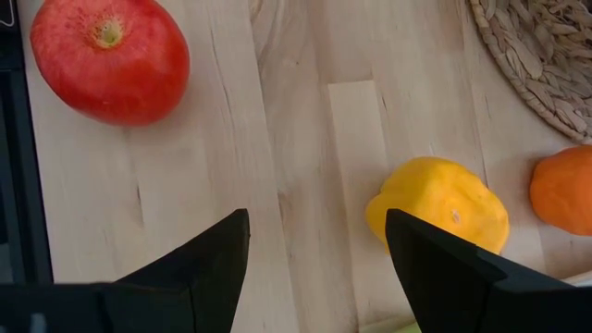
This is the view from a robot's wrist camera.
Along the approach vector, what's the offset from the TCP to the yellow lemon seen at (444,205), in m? 0.057 metres.
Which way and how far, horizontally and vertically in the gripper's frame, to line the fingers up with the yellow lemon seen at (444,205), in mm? Right 74 millimetres, then down 24 millimetres.
